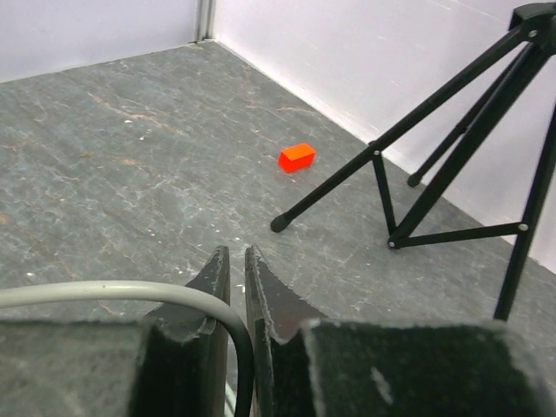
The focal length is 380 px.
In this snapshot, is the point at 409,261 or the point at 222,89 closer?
the point at 409,261

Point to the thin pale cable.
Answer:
[49,296]

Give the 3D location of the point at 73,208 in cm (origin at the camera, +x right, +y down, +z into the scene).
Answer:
(-24.5, 0.0, 42.7)

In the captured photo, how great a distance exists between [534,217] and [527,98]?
244mm

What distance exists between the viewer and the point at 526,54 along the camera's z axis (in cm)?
32.1

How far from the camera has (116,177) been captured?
477 mm

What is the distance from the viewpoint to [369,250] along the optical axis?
0.497 meters

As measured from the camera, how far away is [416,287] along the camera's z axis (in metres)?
0.474

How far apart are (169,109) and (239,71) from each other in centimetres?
21.0

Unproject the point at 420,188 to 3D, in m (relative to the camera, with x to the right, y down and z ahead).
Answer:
(0.225, -0.032, 0.619)

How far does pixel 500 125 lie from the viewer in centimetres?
55.3

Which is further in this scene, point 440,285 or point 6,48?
point 6,48

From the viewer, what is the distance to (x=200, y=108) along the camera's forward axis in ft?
2.074

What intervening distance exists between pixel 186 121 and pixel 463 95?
417 mm

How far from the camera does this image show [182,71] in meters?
0.705

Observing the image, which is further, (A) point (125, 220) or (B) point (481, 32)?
(B) point (481, 32)

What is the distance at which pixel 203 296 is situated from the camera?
90mm

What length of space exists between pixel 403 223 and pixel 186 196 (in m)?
0.275
